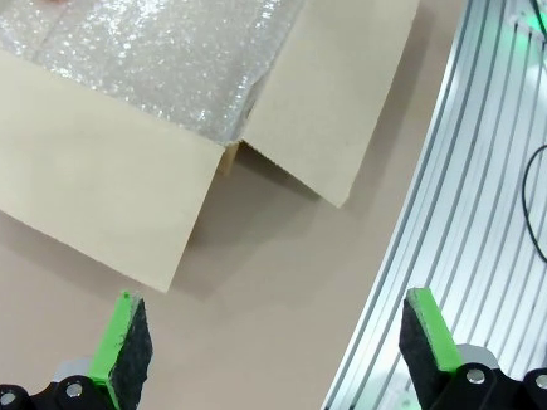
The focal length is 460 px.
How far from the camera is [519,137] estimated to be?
23.96 inches

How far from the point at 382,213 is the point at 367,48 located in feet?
0.49

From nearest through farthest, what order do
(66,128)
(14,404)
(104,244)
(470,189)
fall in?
1. (14,404)
2. (66,128)
3. (104,244)
4. (470,189)

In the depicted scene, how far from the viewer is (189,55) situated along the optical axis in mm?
404

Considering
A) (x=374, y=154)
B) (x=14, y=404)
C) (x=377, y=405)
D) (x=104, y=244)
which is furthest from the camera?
(x=377, y=405)

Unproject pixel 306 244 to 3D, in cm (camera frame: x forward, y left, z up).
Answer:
(40.4, -2.9, -3.5)

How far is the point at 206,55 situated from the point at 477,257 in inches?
17.13

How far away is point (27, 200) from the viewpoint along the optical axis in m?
0.33

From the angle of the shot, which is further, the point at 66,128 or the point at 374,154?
the point at 374,154

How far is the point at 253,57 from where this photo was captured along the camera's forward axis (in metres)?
0.40

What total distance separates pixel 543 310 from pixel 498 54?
1.289ft

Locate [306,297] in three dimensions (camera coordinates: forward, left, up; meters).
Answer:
(0.399, -0.029, -0.082)

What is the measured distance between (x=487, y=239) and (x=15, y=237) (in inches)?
22.47

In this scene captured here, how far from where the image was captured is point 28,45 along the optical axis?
1.278ft

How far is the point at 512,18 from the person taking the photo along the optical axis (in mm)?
632

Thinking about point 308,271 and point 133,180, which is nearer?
point 133,180

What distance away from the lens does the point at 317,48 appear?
328 millimetres

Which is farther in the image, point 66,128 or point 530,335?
point 530,335

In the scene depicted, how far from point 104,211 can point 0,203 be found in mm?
103

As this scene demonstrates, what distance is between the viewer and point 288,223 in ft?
1.33

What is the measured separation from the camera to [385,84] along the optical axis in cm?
38.5

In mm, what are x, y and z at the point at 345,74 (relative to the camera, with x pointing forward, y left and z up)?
(349, -58, 103)

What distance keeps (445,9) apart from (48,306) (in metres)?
0.51
